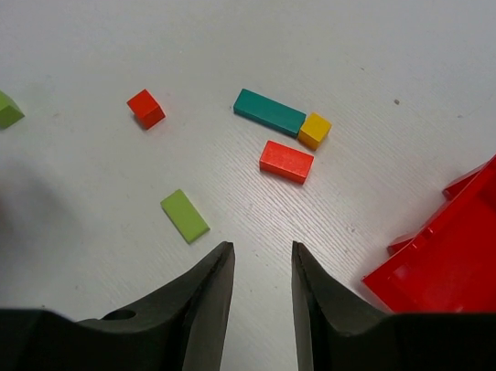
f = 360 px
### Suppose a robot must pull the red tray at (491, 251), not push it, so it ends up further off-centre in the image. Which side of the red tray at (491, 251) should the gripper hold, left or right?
right

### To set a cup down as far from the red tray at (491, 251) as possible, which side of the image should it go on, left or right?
left

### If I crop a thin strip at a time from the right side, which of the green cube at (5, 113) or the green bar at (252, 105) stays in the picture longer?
the green cube

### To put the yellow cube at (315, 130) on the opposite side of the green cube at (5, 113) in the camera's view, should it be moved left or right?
left

